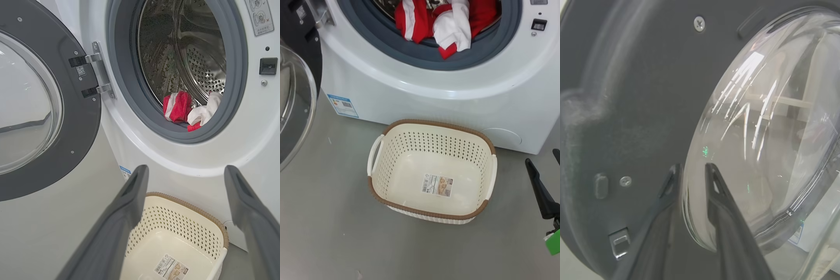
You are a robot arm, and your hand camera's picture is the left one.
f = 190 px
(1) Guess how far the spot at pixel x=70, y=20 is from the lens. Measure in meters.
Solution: 0.474 m
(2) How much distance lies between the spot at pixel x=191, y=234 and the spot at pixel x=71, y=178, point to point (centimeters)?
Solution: 66.6 cm
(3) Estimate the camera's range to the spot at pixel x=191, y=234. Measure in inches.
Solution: 18.7 in
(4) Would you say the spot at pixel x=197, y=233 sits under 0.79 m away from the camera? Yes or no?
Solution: yes
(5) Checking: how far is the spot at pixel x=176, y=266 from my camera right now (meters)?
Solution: 0.449 m
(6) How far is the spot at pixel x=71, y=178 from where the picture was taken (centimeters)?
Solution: 96.4 cm
